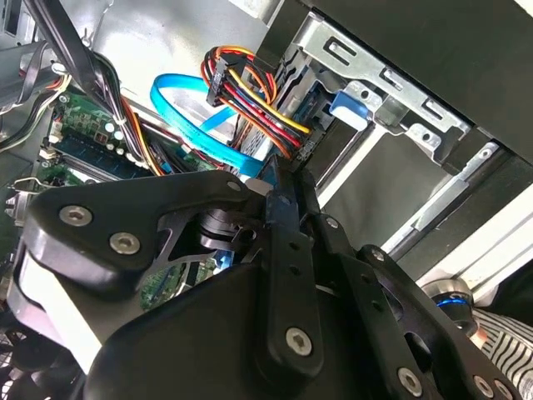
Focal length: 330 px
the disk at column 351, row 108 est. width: 1.0 cm
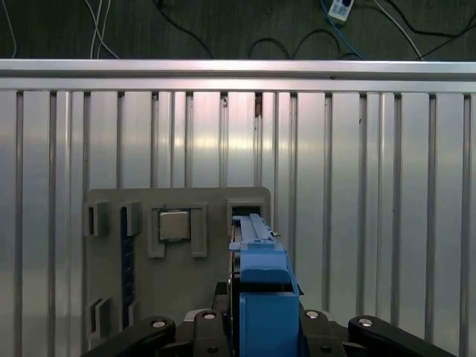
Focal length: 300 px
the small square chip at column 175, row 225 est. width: 3.3 cm
